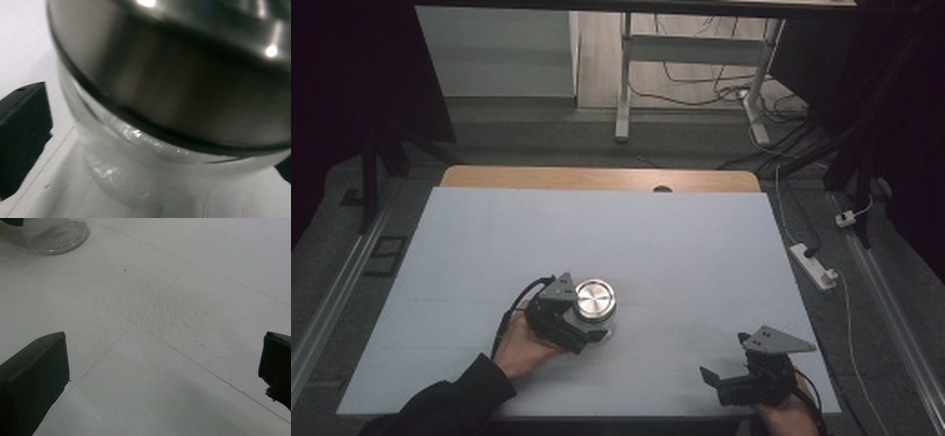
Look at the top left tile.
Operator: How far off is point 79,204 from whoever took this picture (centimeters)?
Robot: about 10.4 centimeters
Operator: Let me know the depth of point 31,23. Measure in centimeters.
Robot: about 17.3 centimeters
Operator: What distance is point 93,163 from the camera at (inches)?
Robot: about 3.9 inches
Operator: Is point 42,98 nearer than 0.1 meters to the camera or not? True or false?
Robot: true
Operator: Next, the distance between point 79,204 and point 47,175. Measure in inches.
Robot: about 1.0 inches
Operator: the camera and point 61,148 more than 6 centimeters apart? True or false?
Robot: true
